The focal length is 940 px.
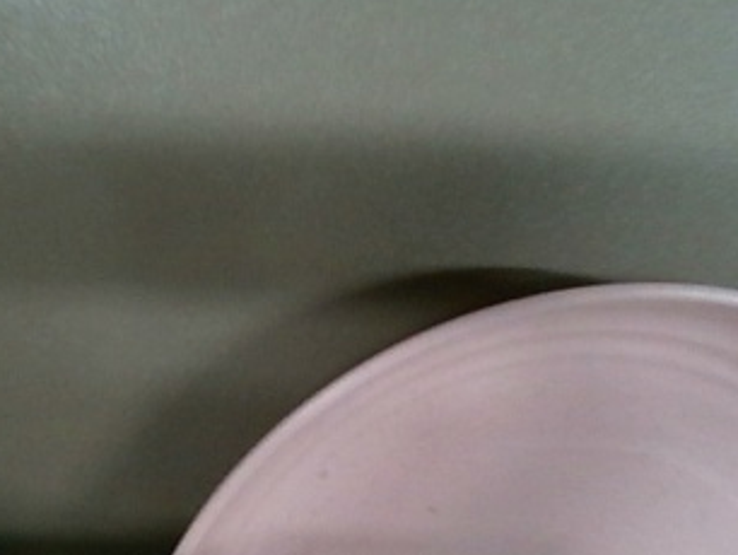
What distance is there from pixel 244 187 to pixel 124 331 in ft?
0.127

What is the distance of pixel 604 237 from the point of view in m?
0.204

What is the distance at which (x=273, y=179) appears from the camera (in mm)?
190

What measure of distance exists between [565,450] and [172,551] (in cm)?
8.9

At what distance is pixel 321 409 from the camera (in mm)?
185

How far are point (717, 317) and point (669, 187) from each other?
0.093 ft

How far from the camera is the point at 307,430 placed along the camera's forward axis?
18.7 cm

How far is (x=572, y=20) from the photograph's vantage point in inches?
7.63

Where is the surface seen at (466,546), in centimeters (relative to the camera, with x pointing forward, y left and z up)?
(20.7, -2.2, -6.0)

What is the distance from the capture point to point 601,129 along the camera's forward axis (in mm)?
199

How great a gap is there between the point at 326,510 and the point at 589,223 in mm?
81

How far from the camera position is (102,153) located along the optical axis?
0.598 ft

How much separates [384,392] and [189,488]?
49 millimetres

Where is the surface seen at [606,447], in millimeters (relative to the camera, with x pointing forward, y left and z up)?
(207, -51, -37)

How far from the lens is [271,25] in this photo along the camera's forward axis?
184mm

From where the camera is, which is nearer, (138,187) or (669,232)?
(138,187)

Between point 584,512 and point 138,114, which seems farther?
point 584,512

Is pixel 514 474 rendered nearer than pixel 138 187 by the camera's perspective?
No

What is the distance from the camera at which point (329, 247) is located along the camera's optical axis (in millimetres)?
194

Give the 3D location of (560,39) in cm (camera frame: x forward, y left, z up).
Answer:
(19.4, -3.6, 4.5)

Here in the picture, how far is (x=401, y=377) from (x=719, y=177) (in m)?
0.077
